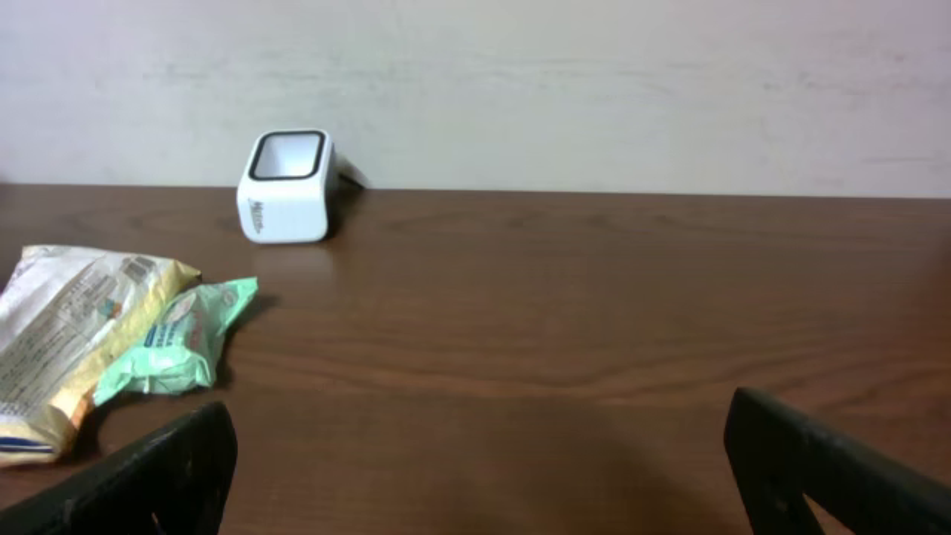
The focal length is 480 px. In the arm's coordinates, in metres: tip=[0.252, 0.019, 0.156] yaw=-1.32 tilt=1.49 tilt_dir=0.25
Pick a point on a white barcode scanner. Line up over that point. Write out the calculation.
White barcode scanner: pixel (289, 180)
Going straight down, the gripper lands: below the image
Gap right in the image ≈ -0.185 m
Gap up in the image ≈ 0.389 m
Image right, in the arm's axes = (cos(yaw), sin(yaw)) = (cos(-1.32), sin(-1.32)) = (0.248, -0.969)
Image up, in the arm's axes = (-sin(yaw), cos(yaw)) = (0.969, 0.248)
Move = gap right · image right + gap up · image up = -0.185 · (0.248, -0.969) + 0.389 · (0.969, 0.248) = (0.331, 0.276) m
Target = tip + move = (0.252, 0.019) + (0.331, 0.276) = (0.583, 0.295) m
Length of the move = √(0.331² + 0.276²) = 0.431 m
Lined up already (within 0.02 m)? 0.431 ≥ 0.02, so no
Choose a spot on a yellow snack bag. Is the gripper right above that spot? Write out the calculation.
Yellow snack bag: pixel (86, 296)
Going straight down, the gripper lands: below the image
Gap right in the image ≈ -0.271 m
Gap up in the image ≈ 0.211 m
Image right, in the arm's axes = (cos(yaw), sin(yaw)) = (cos(-1.32), sin(-1.32)) = (0.248, -0.969)
Image up, in the arm's axes = (-sin(yaw), cos(yaw)) = (0.969, 0.248)
Move = gap right · image right + gap up · image up = -0.271 · (0.248, -0.969) + 0.211 · (0.969, 0.248) = (0.137, 0.315) m
Target = tip + move = (0.252, 0.019) + (0.137, 0.315) = (0.389, 0.334) m
Length of the move = √(0.137² + 0.315²) = 0.344 m
Lined up (within 0.02 m)? 0.344 ≥ 0.02, so no
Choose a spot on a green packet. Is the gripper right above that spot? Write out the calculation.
Green packet: pixel (167, 364)
Going straight down, the gripper lands: below the image
Gap right in the image ≈ -0.197 m
Gap up in the image ≈ 0.167 m
Image right, in the arm's axes = (cos(yaw), sin(yaw)) = (cos(-1.32), sin(-1.32)) = (0.248, -0.969)
Image up, in the arm's axes = (-sin(yaw), cos(yaw)) = (0.969, 0.248)
Move = gap right · image right + gap up · image up = -0.197 · (0.248, -0.969) + 0.167 · (0.969, 0.248) = (0.113, 0.232) m
Target = tip + move = (0.252, 0.019) + (0.113, 0.232) = (0.365, 0.251) m
Length of the move = √(0.113² + 0.232²) = 0.258 m
Lined up (within 0.02 m)? 0.258 ≥ 0.02, so no
